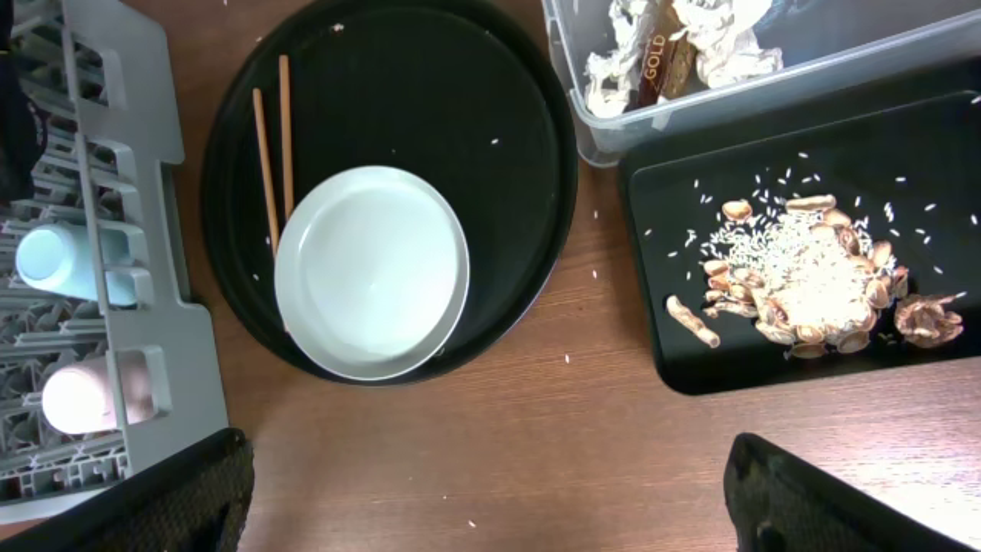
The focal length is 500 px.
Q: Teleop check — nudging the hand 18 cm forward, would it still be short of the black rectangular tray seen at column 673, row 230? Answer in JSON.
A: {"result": true}
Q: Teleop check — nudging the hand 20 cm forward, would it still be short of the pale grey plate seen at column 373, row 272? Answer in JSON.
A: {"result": true}
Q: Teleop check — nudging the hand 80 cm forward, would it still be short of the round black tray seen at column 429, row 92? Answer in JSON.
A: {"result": false}
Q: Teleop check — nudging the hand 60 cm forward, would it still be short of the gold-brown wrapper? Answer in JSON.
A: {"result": false}
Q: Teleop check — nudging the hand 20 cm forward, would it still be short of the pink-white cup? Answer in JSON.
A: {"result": true}
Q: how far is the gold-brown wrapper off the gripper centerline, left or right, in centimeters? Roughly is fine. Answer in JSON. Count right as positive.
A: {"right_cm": 13}
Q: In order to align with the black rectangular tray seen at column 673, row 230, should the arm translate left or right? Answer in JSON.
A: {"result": "right"}
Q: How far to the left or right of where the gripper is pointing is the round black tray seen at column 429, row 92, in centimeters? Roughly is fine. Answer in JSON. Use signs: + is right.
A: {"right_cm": -5}
